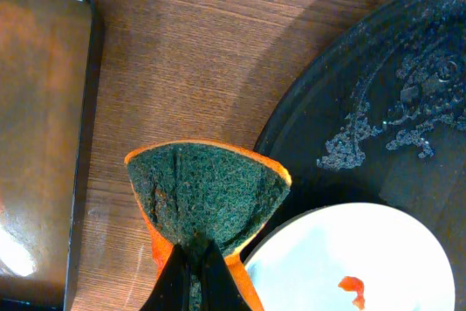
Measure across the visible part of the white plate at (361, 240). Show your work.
Actual size ≈ 15.2 cm
Opposite edges: (248, 259), (447, 259)
Size in the image = 447 - 248 = 199 px
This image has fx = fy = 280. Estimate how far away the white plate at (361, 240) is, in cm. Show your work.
Depth = focal length × actual size / size in the image = 280 × 15.2 / 199 = 21.4 cm
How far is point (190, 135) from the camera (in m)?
0.218
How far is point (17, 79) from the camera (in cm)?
20.6
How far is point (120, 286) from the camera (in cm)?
25.0
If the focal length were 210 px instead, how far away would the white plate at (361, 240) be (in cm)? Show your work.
Depth = focal length × actual size / size in the image = 210 × 15.2 / 199 = 16.0 cm
